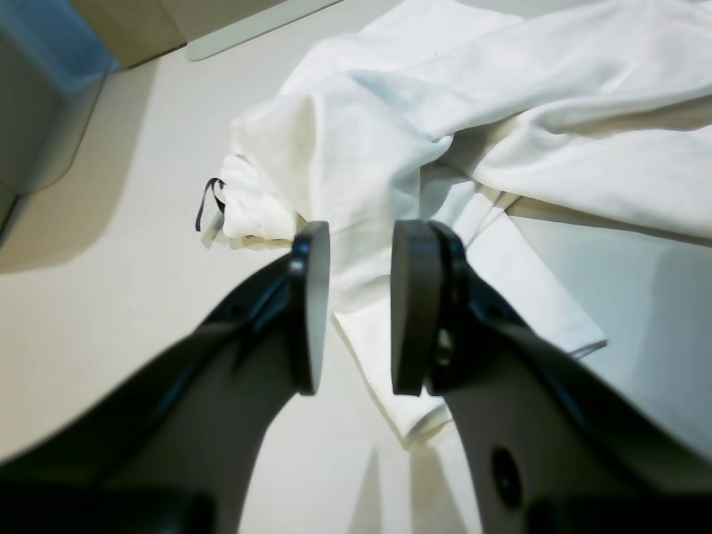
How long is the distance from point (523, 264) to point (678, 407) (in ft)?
0.331

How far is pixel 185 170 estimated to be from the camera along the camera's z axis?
429 mm

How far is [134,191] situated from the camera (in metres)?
0.434

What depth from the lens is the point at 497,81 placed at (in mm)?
275

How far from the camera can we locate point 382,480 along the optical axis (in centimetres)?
20.6

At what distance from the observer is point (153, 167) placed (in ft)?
1.476

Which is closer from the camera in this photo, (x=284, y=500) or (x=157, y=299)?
(x=284, y=500)

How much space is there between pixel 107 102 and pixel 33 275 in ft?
0.972

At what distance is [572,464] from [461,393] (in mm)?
39

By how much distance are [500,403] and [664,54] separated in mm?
298

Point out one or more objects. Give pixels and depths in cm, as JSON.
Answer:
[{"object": "small black tag", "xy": [199, 216], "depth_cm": 36.5}, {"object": "t-shirt", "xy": [635, 111], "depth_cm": 23.7}]

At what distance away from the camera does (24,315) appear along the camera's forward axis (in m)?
0.376

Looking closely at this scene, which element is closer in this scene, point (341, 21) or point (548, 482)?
point (548, 482)

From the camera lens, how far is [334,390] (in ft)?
0.792

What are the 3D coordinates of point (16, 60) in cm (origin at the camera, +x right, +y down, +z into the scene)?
(-43.9, -26.8, 54.1)

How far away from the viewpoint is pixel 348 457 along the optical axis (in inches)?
8.56

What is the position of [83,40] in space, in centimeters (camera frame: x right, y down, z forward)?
(-43.2, -36.0, 66.0)

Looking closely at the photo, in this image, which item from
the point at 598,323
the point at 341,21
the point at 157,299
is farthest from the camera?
the point at 341,21
